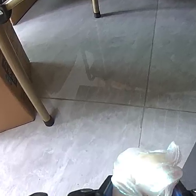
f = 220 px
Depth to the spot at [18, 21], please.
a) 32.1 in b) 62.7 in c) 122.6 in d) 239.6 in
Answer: a
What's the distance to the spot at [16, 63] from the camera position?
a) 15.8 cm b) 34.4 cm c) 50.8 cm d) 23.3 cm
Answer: b
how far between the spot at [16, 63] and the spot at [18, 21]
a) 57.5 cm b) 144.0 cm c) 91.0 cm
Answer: a
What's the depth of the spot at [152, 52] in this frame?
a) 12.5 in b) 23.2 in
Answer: b
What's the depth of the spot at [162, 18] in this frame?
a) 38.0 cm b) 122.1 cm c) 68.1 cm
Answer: c
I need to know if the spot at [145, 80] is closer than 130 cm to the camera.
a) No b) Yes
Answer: b
